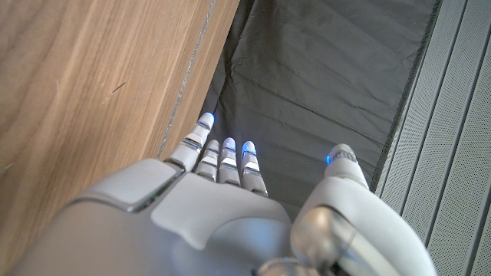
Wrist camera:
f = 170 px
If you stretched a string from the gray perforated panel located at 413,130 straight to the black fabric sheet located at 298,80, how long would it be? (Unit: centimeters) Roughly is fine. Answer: Approximately 124 centimetres.
